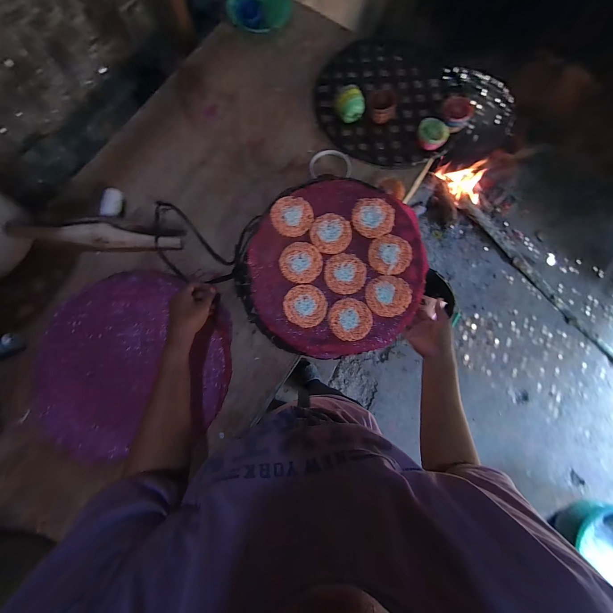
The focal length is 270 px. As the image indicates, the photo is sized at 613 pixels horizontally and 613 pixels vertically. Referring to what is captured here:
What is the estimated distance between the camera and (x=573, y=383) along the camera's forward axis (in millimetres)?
1437

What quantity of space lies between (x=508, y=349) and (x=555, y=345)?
259mm

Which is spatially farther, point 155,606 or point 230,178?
point 230,178

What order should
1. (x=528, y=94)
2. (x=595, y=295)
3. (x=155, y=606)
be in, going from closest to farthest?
(x=155, y=606), (x=528, y=94), (x=595, y=295)

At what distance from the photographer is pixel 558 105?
136.9 cm

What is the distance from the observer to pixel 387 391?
1.42m

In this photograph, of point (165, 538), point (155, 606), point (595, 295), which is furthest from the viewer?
point (595, 295)

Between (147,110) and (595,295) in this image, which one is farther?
(595,295)

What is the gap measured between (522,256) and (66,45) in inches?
80.81

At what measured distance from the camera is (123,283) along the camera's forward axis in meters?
0.56

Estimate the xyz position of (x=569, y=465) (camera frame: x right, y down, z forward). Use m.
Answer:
(1.347, 0.815, 1.376)

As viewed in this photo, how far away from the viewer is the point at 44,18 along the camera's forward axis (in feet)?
1.86

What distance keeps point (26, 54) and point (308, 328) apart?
32.96 inches

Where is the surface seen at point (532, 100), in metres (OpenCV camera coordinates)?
(1.162, -1.059, 1.385)

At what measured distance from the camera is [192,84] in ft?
2.12

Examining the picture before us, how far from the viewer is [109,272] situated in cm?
57.0

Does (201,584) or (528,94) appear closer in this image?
(201,584)

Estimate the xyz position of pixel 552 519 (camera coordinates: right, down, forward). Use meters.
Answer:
(1.191, 1.029, 1.300)

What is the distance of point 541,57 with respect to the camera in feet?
4.19

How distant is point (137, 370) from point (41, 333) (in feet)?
0.68

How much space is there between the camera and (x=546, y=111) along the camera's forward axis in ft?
4.54

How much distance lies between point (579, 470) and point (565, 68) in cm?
194.8

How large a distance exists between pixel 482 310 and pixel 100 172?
1738mm
